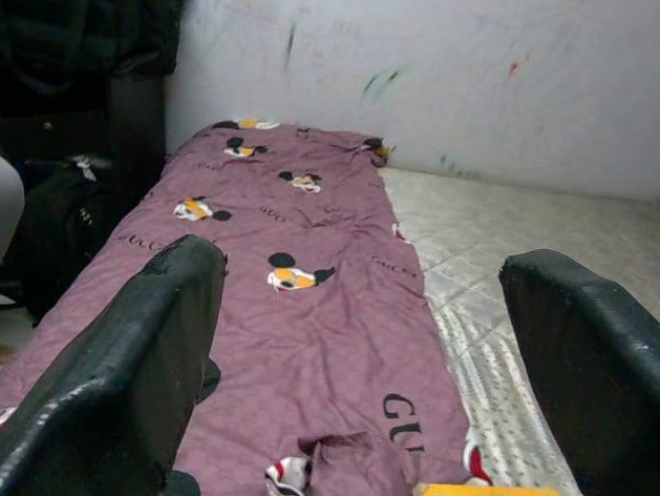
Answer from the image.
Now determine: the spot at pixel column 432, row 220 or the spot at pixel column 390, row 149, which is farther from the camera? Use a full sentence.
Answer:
Seen from the camera, of the spot at pixel column 432, row 220 and the spot at pixel column 390, row 149 the further one is the spot at pixel column 390, row 149.
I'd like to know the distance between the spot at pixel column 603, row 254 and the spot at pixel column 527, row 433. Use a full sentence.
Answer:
The spot at pixel column 603, row 254 and the spot at pixel column 527, row 433 are 74.6 cm apart.
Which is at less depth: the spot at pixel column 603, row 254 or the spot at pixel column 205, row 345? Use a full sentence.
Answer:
In the comparison between the spot at pixel column 603, row 254 and the spot at pixel column 205, row 345, the closer to the camera is the spot at pixel column 205, row 345.
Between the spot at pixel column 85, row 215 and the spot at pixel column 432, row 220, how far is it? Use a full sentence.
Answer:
The spot at pixel column 85, row 215 lies at a distance from the spot at pixel column 432, row 220 of about 89.7 cm.
